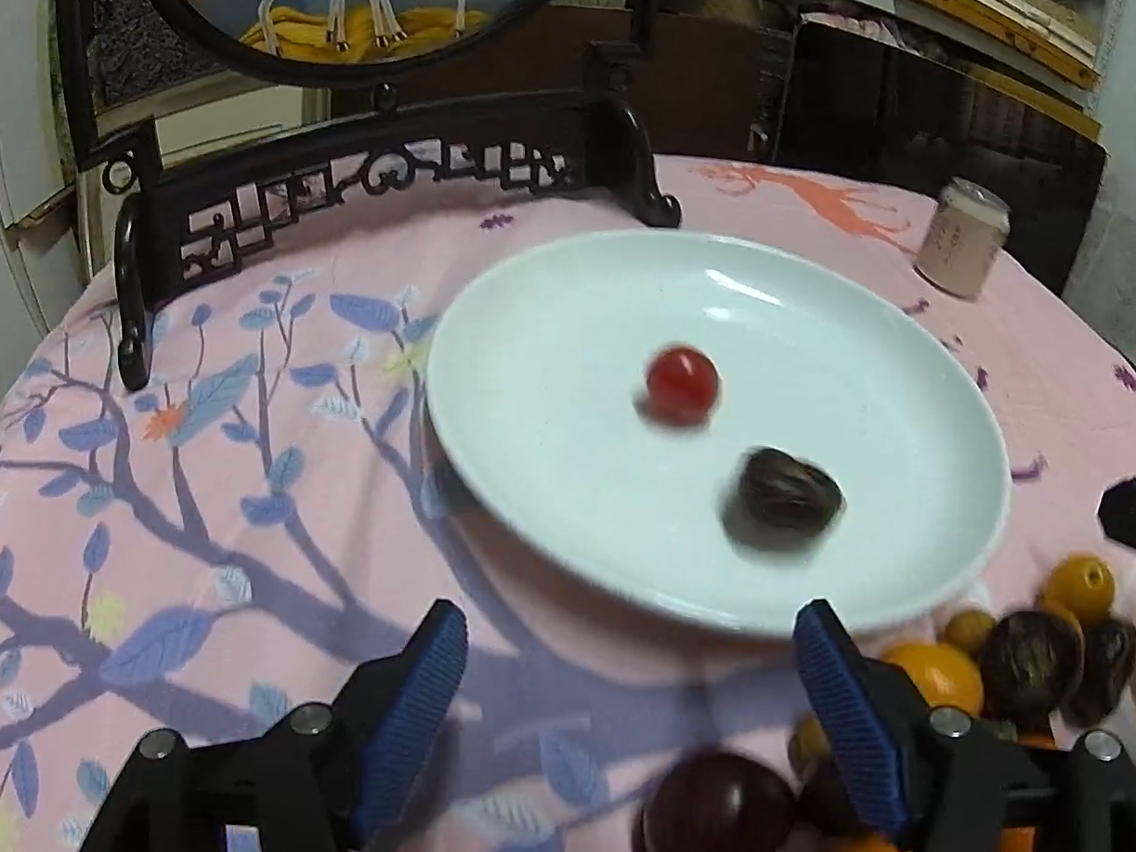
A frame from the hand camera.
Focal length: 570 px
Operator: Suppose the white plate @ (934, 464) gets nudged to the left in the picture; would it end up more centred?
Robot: yes
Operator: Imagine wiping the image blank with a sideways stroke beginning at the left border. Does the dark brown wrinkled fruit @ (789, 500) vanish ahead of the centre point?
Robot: no
